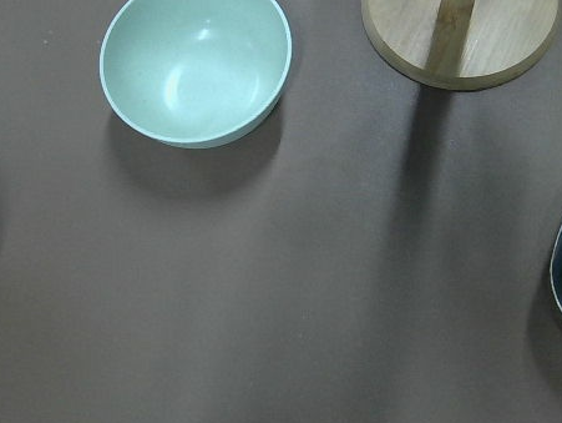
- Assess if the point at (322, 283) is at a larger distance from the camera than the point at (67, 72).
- no
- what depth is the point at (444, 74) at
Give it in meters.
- roughly 0.416 m
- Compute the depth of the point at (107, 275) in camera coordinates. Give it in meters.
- roughly 0.414 m
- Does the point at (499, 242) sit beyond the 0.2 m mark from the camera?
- yes
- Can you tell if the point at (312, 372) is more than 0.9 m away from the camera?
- no
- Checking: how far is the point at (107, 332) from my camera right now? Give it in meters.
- roughly 0.403 m
